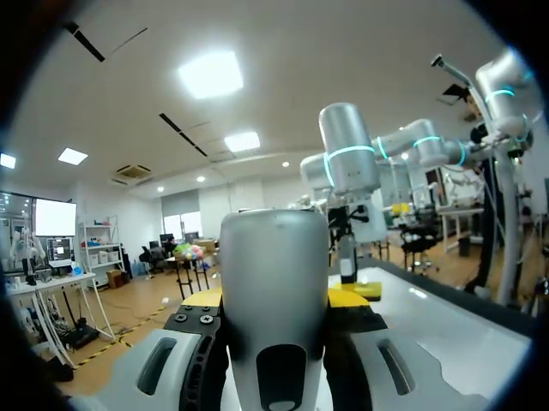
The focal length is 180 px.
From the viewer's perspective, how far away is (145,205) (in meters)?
4.52

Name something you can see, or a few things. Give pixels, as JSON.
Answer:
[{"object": "probe", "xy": [274, 256]}]

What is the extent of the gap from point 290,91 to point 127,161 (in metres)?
3.23

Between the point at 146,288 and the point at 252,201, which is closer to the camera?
the point at 146,288

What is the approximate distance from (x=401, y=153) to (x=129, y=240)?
18.736 feet

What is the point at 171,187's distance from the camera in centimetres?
456.2

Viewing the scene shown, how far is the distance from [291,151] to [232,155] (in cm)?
135.4

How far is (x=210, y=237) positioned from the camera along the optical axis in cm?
500.1

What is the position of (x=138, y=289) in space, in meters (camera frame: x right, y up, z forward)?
(-2.869, -1.605, 2.640)

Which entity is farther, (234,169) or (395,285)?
(234,169)

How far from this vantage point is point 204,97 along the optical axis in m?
1.78

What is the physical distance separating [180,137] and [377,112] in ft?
11.23

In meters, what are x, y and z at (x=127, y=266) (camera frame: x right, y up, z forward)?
(-3.964, -1.446, 3.369)

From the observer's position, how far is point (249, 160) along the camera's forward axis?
4060mm

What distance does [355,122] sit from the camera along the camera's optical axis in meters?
0.30

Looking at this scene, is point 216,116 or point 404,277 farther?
point 216,116

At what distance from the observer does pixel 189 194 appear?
5040 millimetres

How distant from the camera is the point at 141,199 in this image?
14.449 ft
